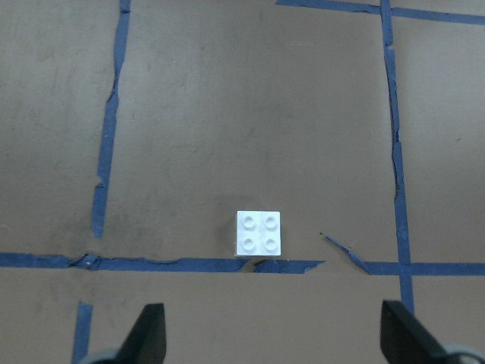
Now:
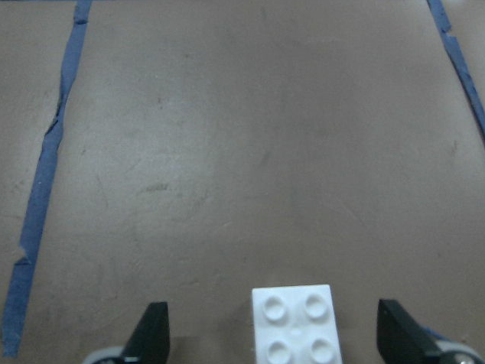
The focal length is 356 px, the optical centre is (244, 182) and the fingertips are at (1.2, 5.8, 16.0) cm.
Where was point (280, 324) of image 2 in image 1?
[251, 230]
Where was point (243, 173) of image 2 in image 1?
[237, 140]
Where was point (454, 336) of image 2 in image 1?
[345, 244]
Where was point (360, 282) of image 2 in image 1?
[299, 211]
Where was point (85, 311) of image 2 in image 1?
[140, 216]
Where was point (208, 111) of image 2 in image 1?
[216, 94]
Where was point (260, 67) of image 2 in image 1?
[254, 62]
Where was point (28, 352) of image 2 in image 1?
[108, 236]
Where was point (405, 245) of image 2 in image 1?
[329, 192]
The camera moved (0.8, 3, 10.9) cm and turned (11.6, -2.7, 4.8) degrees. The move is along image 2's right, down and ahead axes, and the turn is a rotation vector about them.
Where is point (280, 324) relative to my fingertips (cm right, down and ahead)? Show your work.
In image 1: (251, 230)
Lens distortion: small
Corrected for the turn = (251, 230) rotated by (-11.6, 2.7, -4.8) degrees = (276, 305)
Disparity in y = 305 - 324 = -19 px
Pixels from centre = 305 - 182 = 123 px
Depth = (focal length × move down - pixels from centre × move ahead) / disparity = (356 × 3 - 123 × 10.9) / (-19) = (1068 - 1340.7) / (-19) = -272.7 / (-19) = 14.4 cm
Right of the camera = (x - centre x) × depth / focal length = (280 - 244) × 14.4 / 356 = 1.5 cm
Down from the camera = (y - centre y) × depth / focal length = (324 - 182) × 14.4 / 356 = 5.7 cm
Offset = (right, down, depth) - fingertips = (1.5, 5.7, 14.4) - (1.2, 5.8, 16.0) = (0.3, -0.1, -1.6) cm
If I closed now, would that point be between the fingertips? yes
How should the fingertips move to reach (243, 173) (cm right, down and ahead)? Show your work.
In image 1: (237, 140)
Lens distortion: small
Corrected for the turn = (237, 140) rotated by (-11.6, 2.7, -4.8) degrees = (253, 212)
Disparity in y = 212 - 173 = 39 px
Pixels from centre = 212 - 182 = 30 px
Depth = (focal length × move down - pixels from centre × move ahead) / disparity = (356 × 3 - 30 × 10.9) / 39 = (1068 - 327) / 39 = 741 / 39 = 19.0 cm
Right of the camera = (x - centre x) × depth / focal length = (243 - 244) × 19.0 / 356 = -0.1 cm
Down from the camera = (y - centre y) × depth / focal length = (173 - 182) × 19.0 / 356 = -0.5 cm
Offset = (right, down, depth) - fingertips = (-0.1, -0.5, 19.0) - (1.2, 5.8, 16.0) = (-1.3, -6.3, 3.0) cm
If I closed now, would that point be between the fingertips? no
